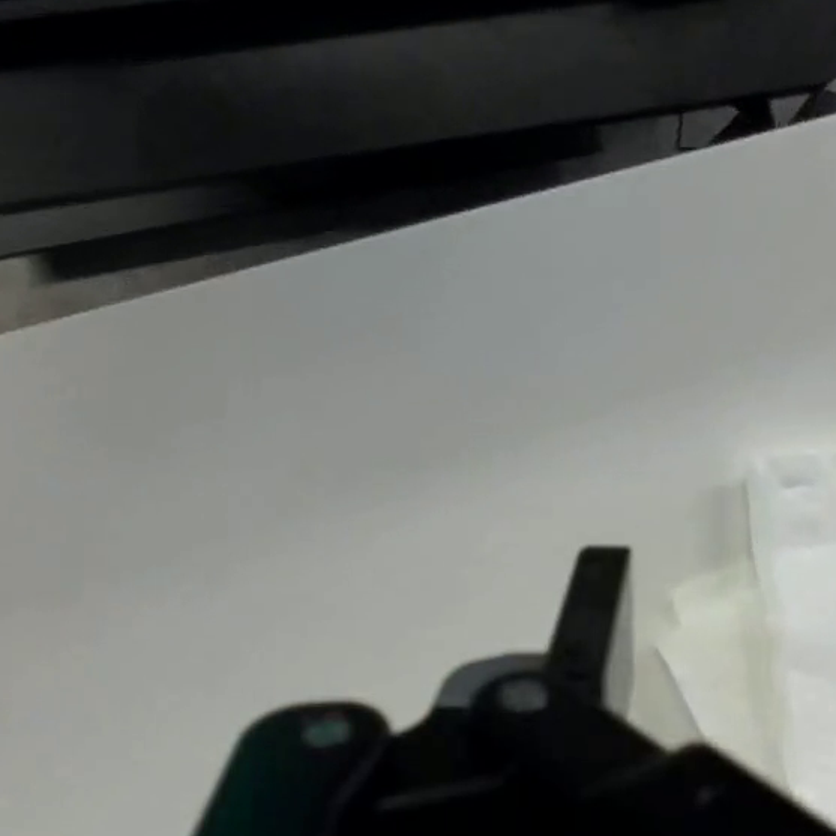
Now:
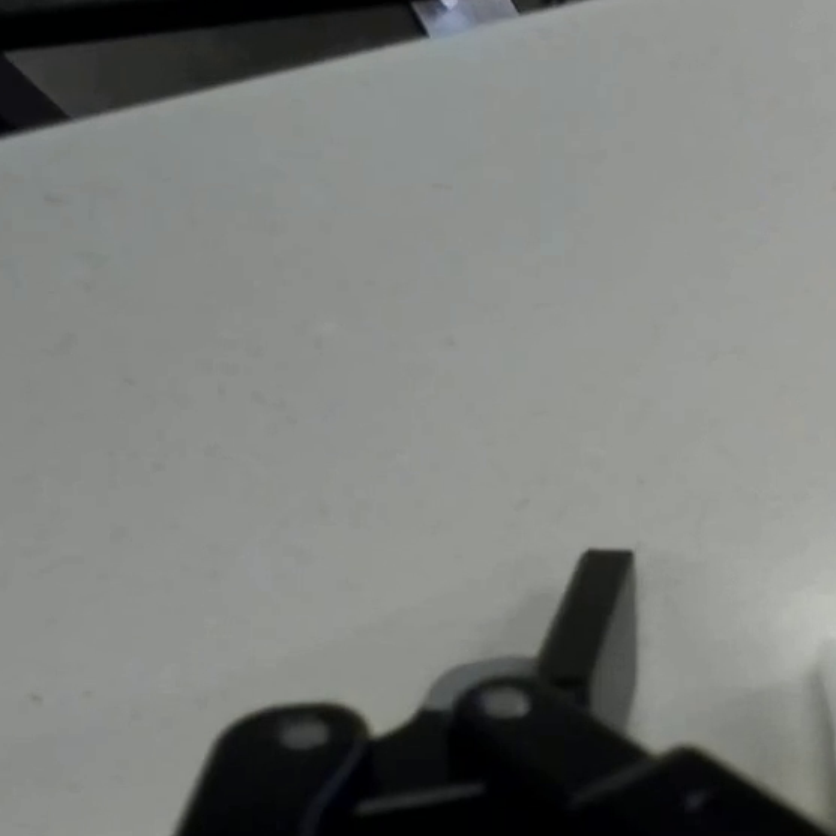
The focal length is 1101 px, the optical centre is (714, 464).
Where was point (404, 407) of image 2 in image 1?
[568, 341]
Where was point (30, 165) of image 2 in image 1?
[421, 234]
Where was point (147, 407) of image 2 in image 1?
[463, 337]
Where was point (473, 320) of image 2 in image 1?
[600, 303]
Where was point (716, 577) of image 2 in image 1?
[707, 426]
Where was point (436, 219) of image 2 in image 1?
[585, 257]
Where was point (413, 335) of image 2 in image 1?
[573, 309]
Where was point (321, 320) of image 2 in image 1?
[535, 302]
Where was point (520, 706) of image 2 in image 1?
on the gripper
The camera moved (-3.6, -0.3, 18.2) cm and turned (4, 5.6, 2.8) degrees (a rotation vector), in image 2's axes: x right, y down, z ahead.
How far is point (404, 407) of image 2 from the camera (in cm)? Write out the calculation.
Same point in image 1: (568, 341)
Lens distortion: small
With the camera's turn undone = (568, 341) rotated by (-4, -5.6, -2.8) degrees = (454, 427)
Disparity in x = 454 - 404 = 50 px
Pixels from centre = 454 - 714 = -260 px
Depth = (focal length × move right - pixels from centre × move ahead) / disparity = (1101 × (-3.6) - (-260) × 18.2) / 50 = (-3963.6 - (-4732)) / 50 = 768.4 / 50 = 15.4 cm
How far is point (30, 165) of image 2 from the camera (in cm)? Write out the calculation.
Same point in image 1: (421, 234)
Lens distortion: small
With the camera's turn undone = (421, 234) rotated by (-4, -5.6, -2.8) degrees = (297, 325)
Disparity in x = 297 - 30 = 267 px
Pixels from centre = 297 - 714 = -417 px
Depth = (focal length × move right - pixels from centre × move ahead) / disparity = (1101 × (-3.6) - (-417) × 18.2) / 267 = (-3963.6 - (-7589.4)) / 267 = 3625.8 / 267 = 13.6 cm
